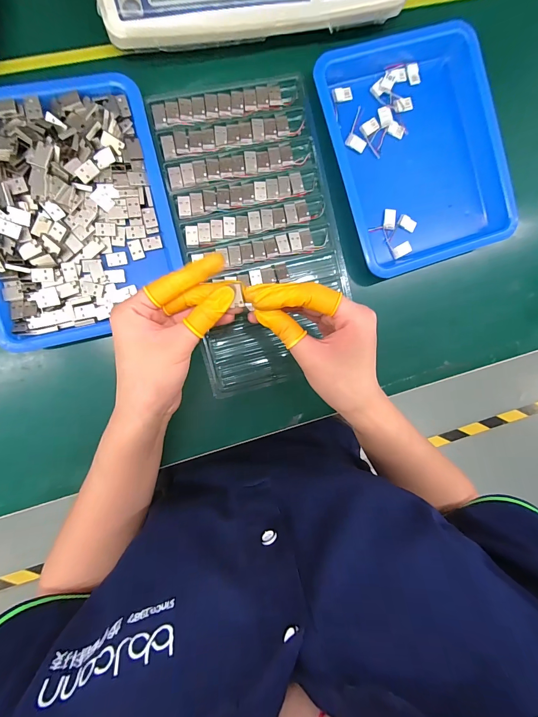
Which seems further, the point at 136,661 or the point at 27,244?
the point at 27,244

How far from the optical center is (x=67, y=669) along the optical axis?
0.594 feet

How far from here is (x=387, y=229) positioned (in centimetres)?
34.5

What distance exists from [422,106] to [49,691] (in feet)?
1.789

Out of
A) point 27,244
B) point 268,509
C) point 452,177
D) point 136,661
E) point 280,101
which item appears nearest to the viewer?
point 136,661

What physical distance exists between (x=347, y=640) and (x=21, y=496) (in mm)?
331

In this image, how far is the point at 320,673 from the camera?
0.143m

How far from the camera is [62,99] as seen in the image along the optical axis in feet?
0.919

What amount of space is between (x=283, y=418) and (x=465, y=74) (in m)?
0.401

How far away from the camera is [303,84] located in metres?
0.324

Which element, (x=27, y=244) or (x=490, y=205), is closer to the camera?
(x=27, y=244)

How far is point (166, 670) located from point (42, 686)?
76mm

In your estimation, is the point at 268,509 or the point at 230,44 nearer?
the point at 268,509

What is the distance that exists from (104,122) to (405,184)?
0.977 ft

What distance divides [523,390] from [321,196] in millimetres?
1335

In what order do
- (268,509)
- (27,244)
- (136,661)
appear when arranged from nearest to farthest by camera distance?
(136,661)
(268,509)
(27,244)

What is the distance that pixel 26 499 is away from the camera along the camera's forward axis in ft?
1.073

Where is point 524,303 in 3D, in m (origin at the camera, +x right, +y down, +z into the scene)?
(0.303, -0.066, 0.386)

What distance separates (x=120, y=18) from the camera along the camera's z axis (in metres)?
0.270

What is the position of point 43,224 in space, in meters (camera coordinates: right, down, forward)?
(-0.199, -0.119, 0.287)

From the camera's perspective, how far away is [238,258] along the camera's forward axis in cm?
32.3

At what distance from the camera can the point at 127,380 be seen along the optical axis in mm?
236

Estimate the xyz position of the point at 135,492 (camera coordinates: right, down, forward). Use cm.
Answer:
(-11.1, 11.2, 27.0)
